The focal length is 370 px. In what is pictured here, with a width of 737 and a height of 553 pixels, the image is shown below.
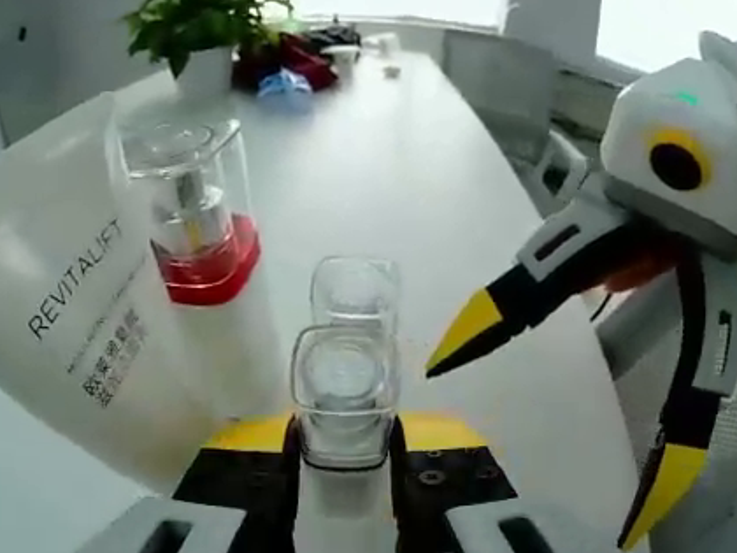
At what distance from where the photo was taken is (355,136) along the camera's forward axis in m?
0.550

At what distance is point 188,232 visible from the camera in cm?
9.9

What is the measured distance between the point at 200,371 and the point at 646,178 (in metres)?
0.176

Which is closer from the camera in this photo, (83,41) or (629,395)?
(629,395)

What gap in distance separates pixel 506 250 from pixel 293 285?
0.200 meters

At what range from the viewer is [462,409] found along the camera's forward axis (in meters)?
0.214

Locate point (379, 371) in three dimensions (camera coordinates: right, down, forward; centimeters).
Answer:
(0.3, 2.6, 10.2)

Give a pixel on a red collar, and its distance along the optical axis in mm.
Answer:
(209, 274), 106 mm

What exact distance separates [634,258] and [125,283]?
0.210 meters

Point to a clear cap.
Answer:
[344, 390]

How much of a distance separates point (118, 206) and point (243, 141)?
1.685 feet

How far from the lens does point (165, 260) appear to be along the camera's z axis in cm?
10.0

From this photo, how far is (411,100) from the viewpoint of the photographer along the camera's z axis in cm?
73.8

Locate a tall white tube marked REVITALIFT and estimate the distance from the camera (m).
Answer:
[60, 334], 0.048 m

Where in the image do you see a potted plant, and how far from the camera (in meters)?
[202, 14], 0.553 meters

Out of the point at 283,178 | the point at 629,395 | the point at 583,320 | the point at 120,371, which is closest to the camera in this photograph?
the point at 120,371

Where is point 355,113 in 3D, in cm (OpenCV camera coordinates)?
(-2.0, -30.2, 64.4)

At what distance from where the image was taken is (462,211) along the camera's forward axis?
0.387 meters

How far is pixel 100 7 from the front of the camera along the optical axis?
4.838 ft

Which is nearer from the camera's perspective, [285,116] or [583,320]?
[583,320]

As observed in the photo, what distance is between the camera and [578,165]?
1.027m
